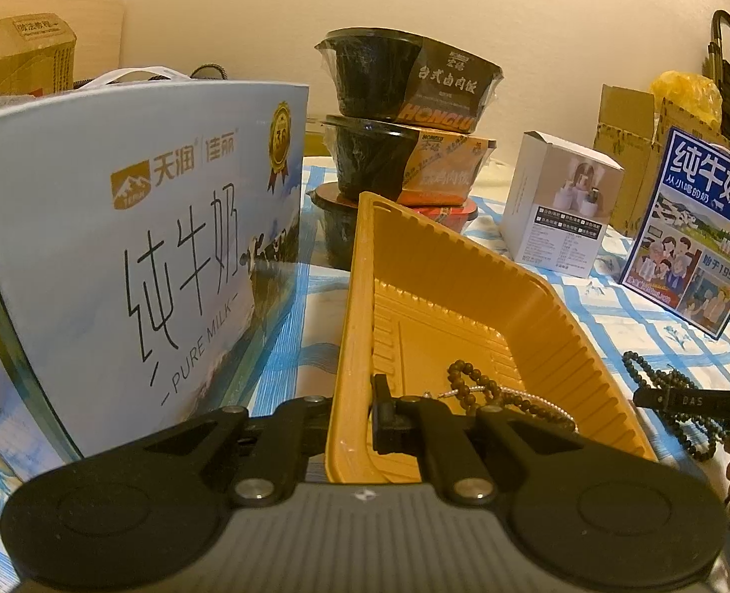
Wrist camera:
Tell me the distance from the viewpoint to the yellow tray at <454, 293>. The yellow tray at <454, 293> has a depth from the camera of 13.6 in.
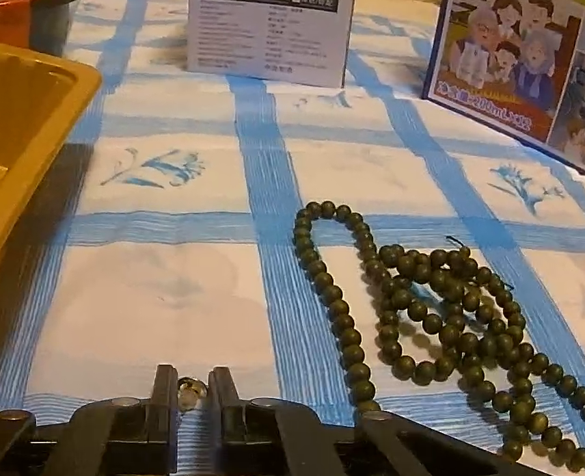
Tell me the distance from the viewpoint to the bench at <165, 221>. The bench at <165, 221> has a depth from the camera of 9.4 in.
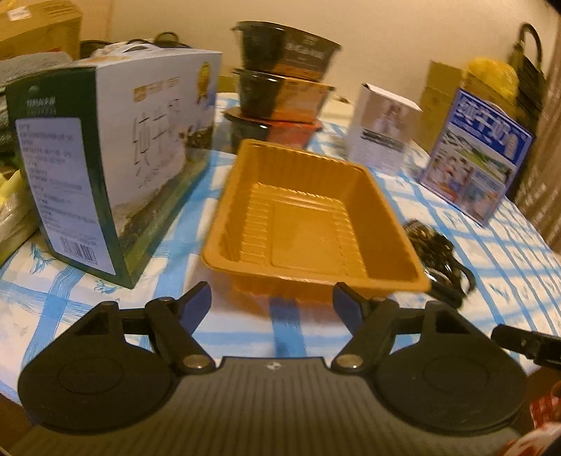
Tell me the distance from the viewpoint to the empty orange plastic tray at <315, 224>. The empty orange plastic tray at <315, 224> has a depth from the camera of 14.6 in.
